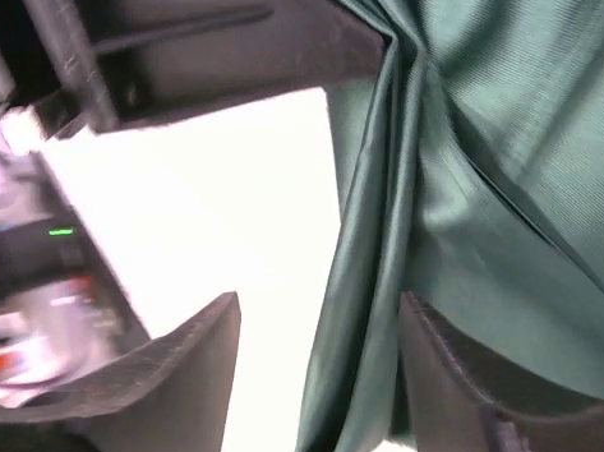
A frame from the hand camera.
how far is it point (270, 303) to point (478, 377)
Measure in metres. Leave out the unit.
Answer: 0.187
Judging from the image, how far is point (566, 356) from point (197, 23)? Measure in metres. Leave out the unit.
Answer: 0.142
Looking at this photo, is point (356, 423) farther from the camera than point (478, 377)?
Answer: Yes.
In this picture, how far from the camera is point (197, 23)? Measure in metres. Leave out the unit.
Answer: 0.142
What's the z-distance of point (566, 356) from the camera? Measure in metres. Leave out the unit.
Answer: 0.140
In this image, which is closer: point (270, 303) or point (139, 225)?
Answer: point (270, 303)
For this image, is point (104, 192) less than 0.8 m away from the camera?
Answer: Yes.
